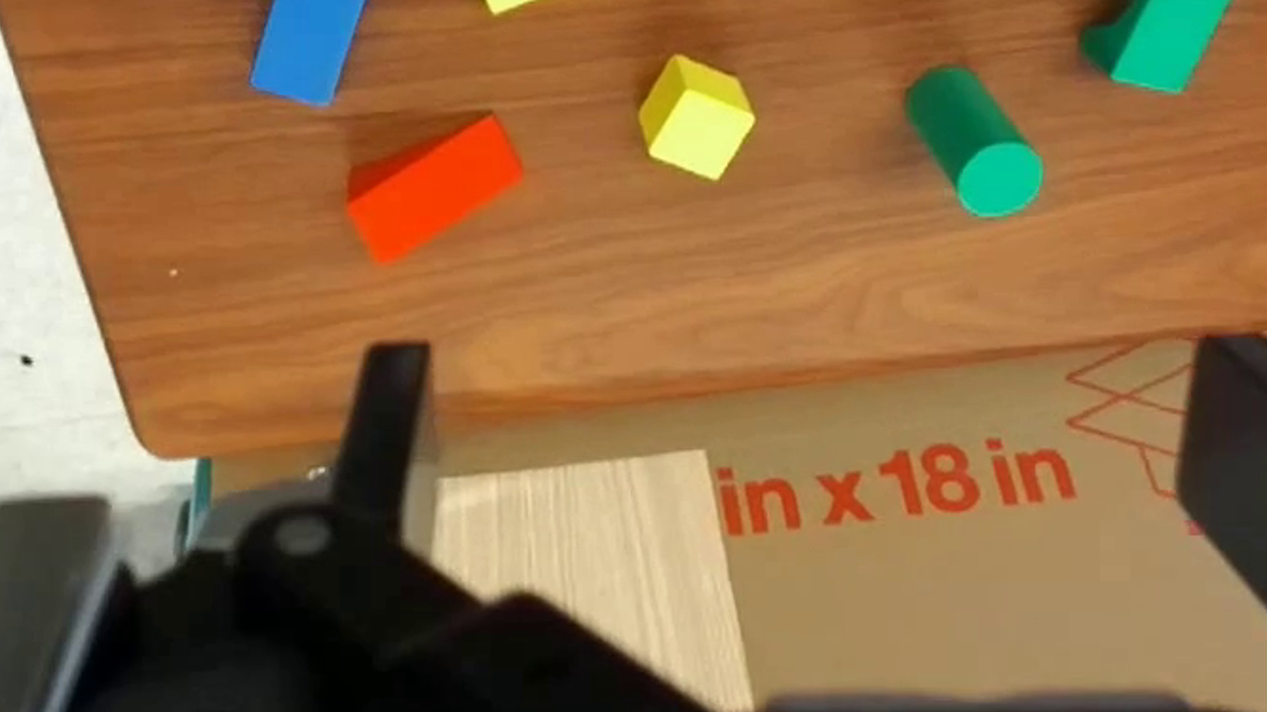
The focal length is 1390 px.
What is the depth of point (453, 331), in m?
0.590
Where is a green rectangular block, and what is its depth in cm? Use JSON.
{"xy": [1144, 48], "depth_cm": 50.2}
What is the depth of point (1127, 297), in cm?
59.9
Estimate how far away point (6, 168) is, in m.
1.395
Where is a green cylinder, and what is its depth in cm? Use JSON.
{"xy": [967, 130], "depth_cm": 50.4}
